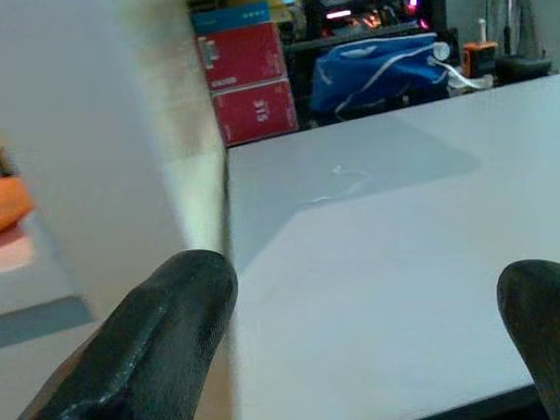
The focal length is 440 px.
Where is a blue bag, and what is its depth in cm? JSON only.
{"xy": [362, 74], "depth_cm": 92.9}
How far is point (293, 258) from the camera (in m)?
0.402
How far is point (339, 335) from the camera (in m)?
0.297
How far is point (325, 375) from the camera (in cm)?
26.8
